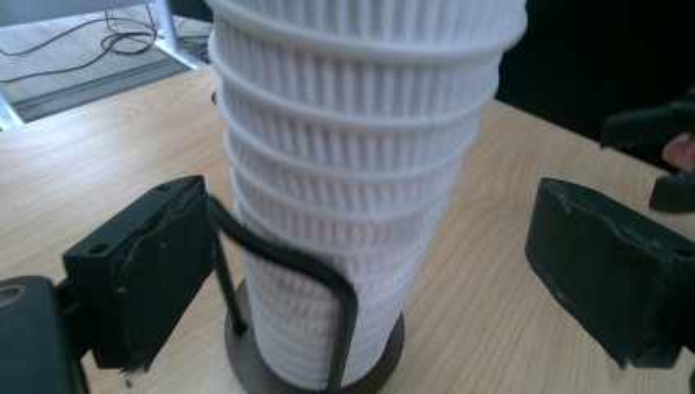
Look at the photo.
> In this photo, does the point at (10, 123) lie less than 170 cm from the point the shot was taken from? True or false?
True
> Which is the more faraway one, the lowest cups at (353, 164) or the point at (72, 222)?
point at (72, 222)
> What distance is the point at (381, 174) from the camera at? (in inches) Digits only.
3.7
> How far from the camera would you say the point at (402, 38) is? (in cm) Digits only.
7.2
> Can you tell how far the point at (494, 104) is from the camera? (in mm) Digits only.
458
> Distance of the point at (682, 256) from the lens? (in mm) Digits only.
62
